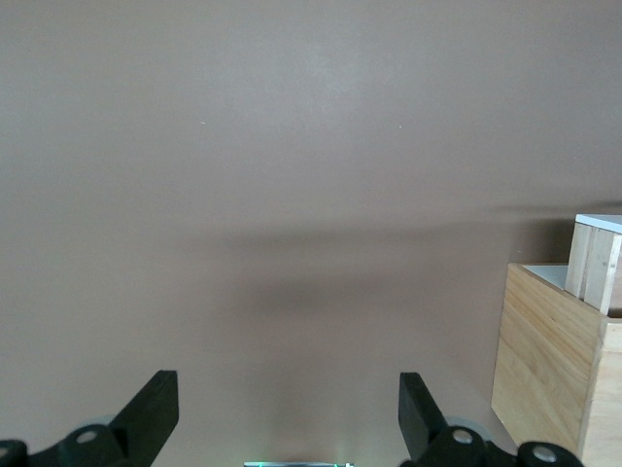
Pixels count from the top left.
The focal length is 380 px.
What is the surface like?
It is a plain, smooth greyish-beige surface with soft shadows.
What's the front-to-back distance from the spot at 595,259 to point 299,200, relative to the camera in inches? Roughly is fine.
5 inches
Let me know the depth of the box at 539,379. [inches] Roughly is fine.
20 inches
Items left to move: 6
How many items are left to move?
6 items
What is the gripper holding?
Nothing visible
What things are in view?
Two black gripper fingers, light wooden box-like pieces, a teal-edged item
